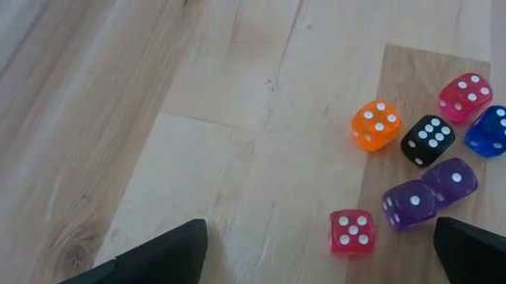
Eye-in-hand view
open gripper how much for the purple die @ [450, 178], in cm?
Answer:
1.4 centimetres or so.
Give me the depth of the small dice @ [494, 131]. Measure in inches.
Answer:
4.4 inches or so.
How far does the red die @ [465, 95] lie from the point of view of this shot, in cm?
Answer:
About 11.6 centimetres.
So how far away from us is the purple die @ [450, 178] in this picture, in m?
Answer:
Maybe 0.104 metres.
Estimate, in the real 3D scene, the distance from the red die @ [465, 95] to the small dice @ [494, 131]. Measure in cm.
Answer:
I get 1.7 centimetres.
